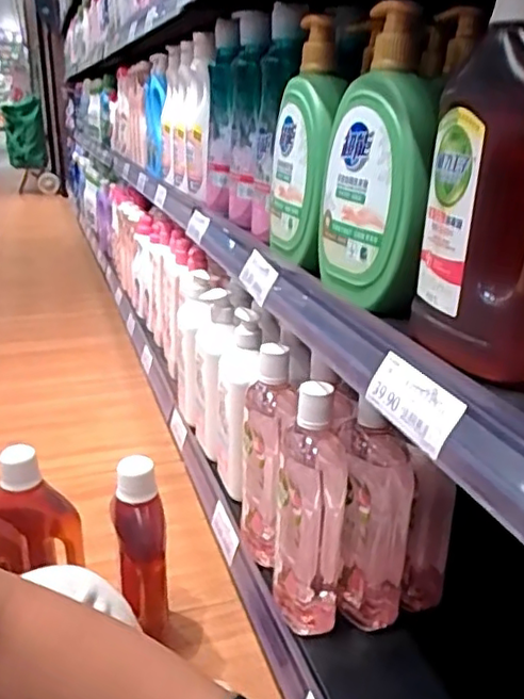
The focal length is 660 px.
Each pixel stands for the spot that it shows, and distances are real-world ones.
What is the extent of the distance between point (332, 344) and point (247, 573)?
356mm

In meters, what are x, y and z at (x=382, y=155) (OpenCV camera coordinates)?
(0.096, -0.154, 0.530)

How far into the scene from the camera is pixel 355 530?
2.151ft

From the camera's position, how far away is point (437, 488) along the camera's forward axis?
71.9 cm

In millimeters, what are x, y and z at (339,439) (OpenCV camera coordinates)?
(79, 93, 672)

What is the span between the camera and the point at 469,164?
1.398 feet

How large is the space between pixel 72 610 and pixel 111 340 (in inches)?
64.32

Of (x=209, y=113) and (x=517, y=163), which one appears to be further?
(x=209, y=113)

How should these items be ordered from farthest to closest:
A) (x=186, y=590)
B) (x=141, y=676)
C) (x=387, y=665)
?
(x=186, y=590) → (x=387, y=665) → (x=141, y=676)

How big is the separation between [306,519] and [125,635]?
31.5 cm

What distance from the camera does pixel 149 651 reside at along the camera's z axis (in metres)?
0.381

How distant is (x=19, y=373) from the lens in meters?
1.677

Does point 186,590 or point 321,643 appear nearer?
point 321,643

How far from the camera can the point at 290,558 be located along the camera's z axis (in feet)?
2.157

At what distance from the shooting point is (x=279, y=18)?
74.8 centimetres

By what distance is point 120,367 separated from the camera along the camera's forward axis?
1.756m

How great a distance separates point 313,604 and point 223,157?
0.628 metres

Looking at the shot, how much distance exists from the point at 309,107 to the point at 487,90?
0.212 m

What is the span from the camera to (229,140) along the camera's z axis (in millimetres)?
939

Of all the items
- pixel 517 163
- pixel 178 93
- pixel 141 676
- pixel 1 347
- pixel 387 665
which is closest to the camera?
pixel 141 676

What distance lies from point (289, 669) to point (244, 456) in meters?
0.238

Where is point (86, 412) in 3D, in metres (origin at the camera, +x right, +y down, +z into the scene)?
(-0.388, 0.141, 1.456)

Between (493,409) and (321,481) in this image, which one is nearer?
(493,409)
